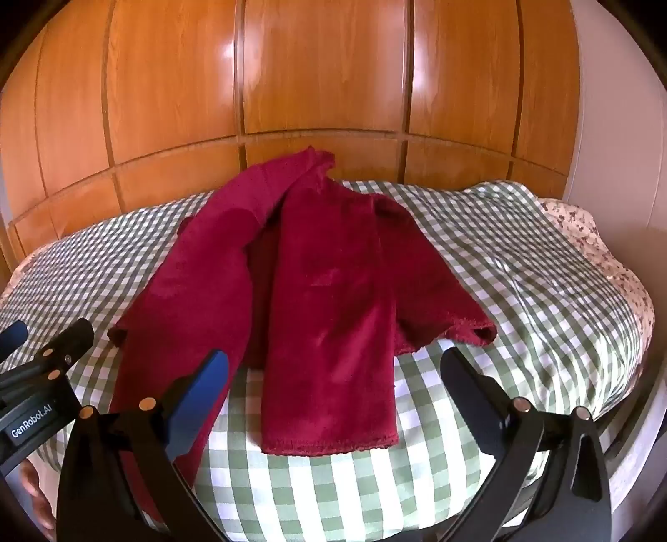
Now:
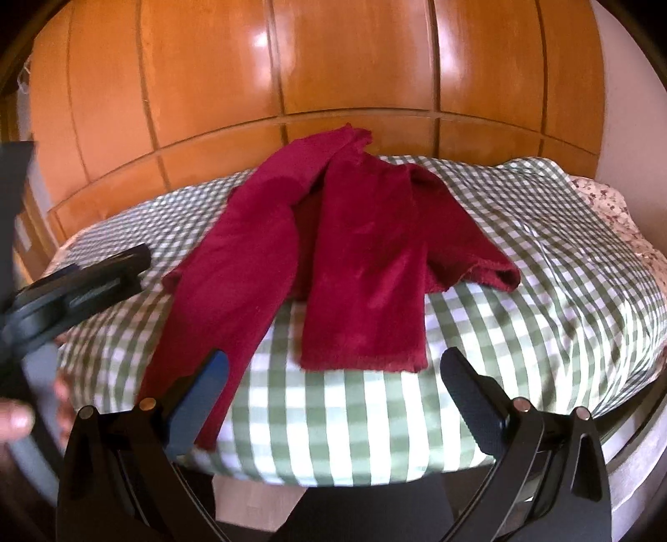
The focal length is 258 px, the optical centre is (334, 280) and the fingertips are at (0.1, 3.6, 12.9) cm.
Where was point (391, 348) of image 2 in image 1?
[358, 429]
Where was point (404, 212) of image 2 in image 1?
[369, 255]
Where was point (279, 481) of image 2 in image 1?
out of view
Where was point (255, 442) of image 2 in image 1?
[224, 517]
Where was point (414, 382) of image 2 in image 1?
[385, 456]
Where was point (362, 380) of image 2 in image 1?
[329, 460]
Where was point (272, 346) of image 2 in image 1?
[229, 423]
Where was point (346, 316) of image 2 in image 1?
[308, 395]
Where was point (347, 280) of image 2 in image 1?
[308, 348]
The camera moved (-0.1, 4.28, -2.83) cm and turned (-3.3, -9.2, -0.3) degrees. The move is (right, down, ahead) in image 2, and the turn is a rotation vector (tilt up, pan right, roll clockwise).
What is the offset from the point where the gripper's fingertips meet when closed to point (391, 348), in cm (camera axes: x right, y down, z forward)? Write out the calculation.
Same point in image 1: (358, 429)
Lens distortion: too large to triangulate
Depth ≈ 18.6 cm
Right of the camera ≈ 4.3 cm
Down from the camera ≈ 5.1 cm
Offset = (right, down, depth) − fingertips = (4.3, 5.1, 18.6) − (0.1, 3.6, 12.9) = (4.2, 1.5, 5.7) cm
Between the fingers? no
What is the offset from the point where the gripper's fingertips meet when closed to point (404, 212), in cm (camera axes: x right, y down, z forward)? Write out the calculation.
Same point in image 1: (369, 255)
Lens distortion: too large to triangulate
Depth ≈ 34.3 cm
Right of the camera ≈ 9.9 cm
Down from the camera ≈ -9.6 cm
Offset = (right, down, depth) − fingertips = (9.9, -9.6, 34.3) − (0.1, 3.6, 12.9) = (9.8, -13.2, 21.4) cm
Between the fingers? no
